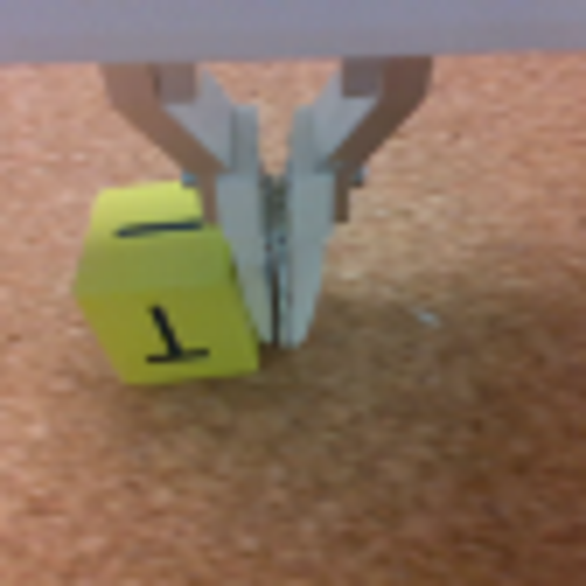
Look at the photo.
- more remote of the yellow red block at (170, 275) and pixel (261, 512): The yellow red block at (170, 275).
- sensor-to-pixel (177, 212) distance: 19 centimeters.
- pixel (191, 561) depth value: 14 centimeters.
